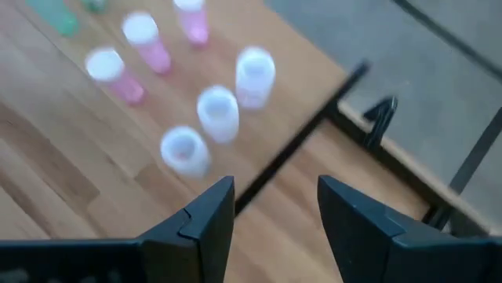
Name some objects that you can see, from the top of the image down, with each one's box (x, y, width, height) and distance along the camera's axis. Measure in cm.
- pink bottle: [173, 0, 36, 46]; 23.0 cm
- pink bottle: [122, 12, 49, 61]; 20.7 cm
- white plastic cup: [236, 46, 39, 63]; 21.2 cm
- pink bottle: [85, 47, 60, 58]; 19.8 cm
- black metal bar: [235, 62, 134, 155]; 25.2 cm
- white plastic cup: [197, 85, 42, 58]; 20.3 cm
- black metal bar: [363, 97, 35, 53]; 39.4 cm
- black metal bar: [422, 108, 80, 122]; 39.3 cm

